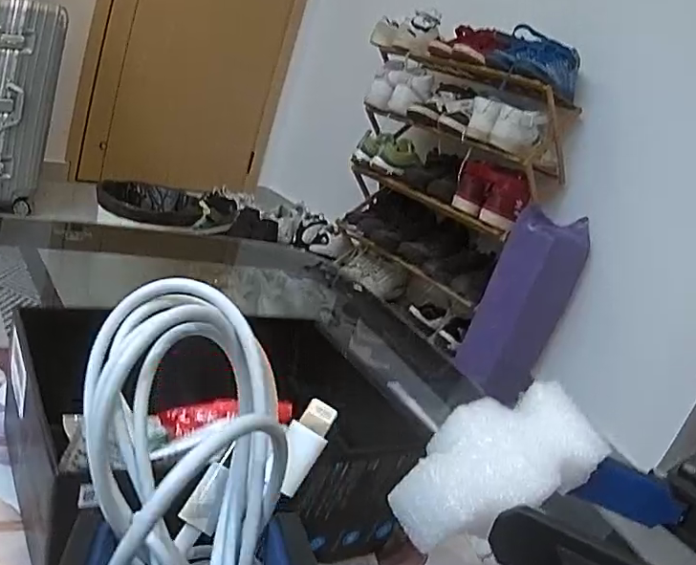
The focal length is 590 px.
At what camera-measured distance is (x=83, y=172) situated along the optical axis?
2.32 metres

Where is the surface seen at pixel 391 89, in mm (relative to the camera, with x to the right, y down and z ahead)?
(164, -621, 1836)

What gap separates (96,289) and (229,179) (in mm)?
2406

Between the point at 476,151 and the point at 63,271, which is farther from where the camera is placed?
the point at 476,151

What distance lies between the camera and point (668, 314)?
146.2cm

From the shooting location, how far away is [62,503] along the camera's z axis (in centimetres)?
16.1

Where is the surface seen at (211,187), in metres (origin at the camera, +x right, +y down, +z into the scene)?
(-0.635, -0.462, 2.751)

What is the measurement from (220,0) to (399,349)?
2279mm

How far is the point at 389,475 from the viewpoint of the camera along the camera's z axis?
10.01 inches

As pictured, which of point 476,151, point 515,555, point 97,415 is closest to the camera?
point 97,415

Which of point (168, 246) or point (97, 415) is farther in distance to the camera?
point (168, 246)

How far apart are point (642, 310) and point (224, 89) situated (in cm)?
196.4

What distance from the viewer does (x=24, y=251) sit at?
0.49 meters

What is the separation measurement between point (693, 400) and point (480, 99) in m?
1.00

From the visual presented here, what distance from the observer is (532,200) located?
1584 millimetres

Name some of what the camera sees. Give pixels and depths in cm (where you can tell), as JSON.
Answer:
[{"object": "black box", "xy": [31, 402], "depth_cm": 19.0}, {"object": "coiled white charging cable", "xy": [194, 451]}]

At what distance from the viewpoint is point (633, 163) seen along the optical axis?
1.54 m

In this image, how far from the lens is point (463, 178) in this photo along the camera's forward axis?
1731mm
